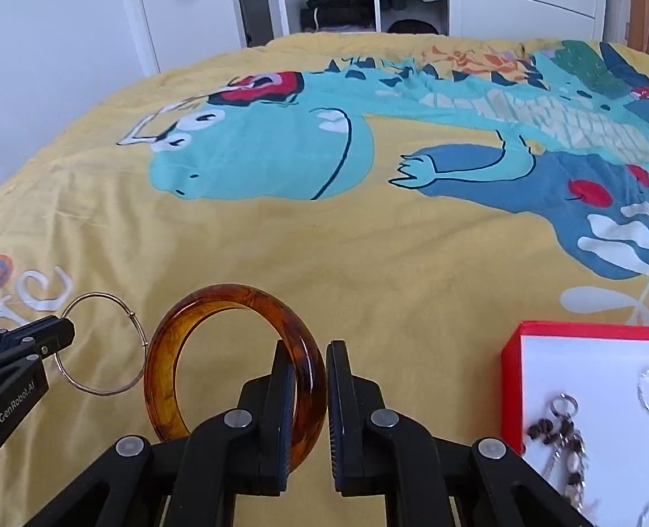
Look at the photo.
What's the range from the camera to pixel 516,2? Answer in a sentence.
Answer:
The distance between the lens and pixel 516,2 is 37 inches.
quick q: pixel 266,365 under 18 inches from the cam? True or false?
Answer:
true
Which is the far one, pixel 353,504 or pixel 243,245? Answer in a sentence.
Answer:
As for pixel 353,504 and pixel 243,245, the farther away is pixel 243,245.
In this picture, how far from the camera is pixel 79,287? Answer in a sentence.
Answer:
The distance from the camera to pixel 79,287 is 11 inches.
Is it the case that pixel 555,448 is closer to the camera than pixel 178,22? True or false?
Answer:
true
